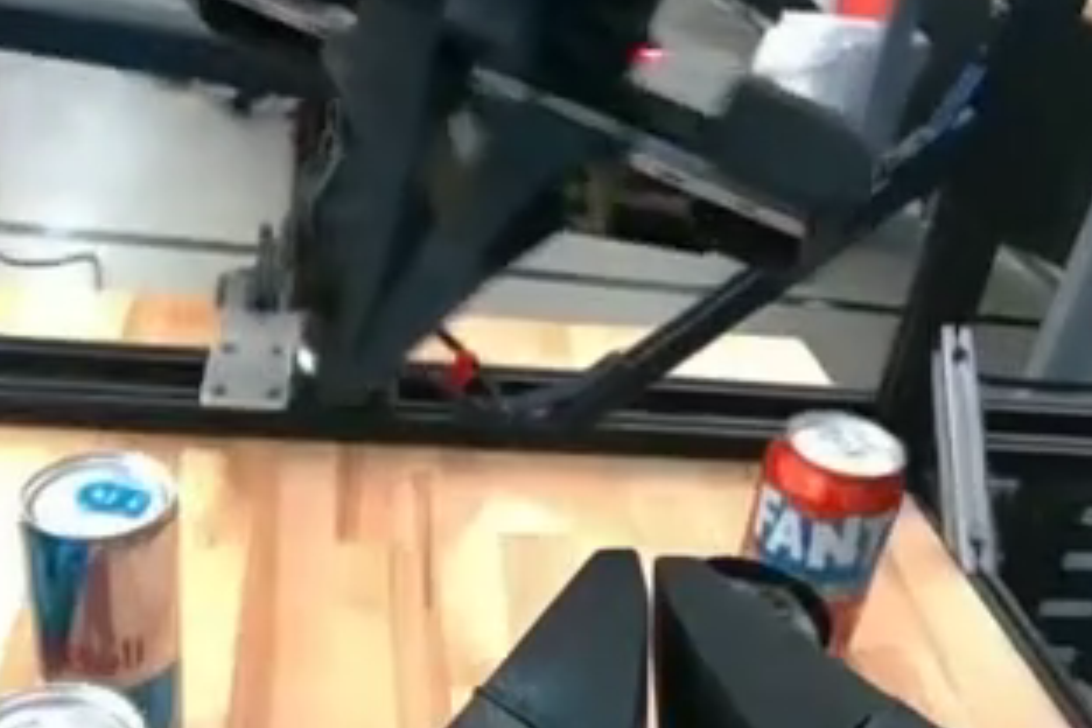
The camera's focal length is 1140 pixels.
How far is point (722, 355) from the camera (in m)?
0.853
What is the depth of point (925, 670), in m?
0.583
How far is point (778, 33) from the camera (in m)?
3.489
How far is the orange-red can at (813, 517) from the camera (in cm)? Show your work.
Physical size ≈ 6.0 cm
Endpoints: (758, 495), (881, 546)
Size in pixels = √((881 − 758)² + (546 − 495)²) = 133 px
Depth = focal length × physical size / size in pixels = 1140 × 6.0 / 133 = 51.4 cm
